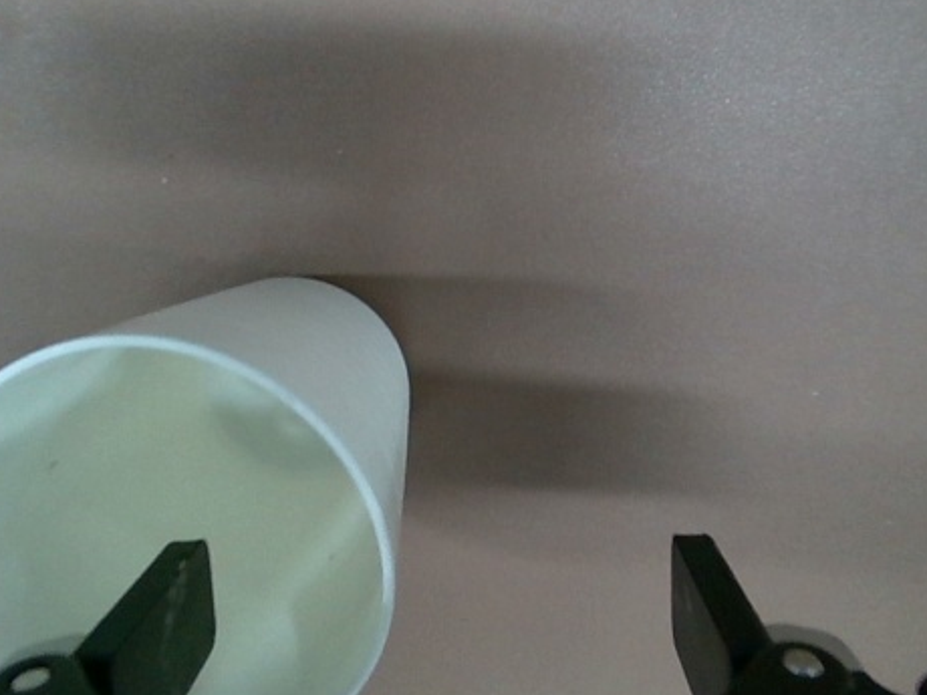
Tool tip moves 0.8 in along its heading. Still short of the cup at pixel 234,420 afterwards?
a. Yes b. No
a

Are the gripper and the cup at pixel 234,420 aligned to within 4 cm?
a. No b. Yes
a

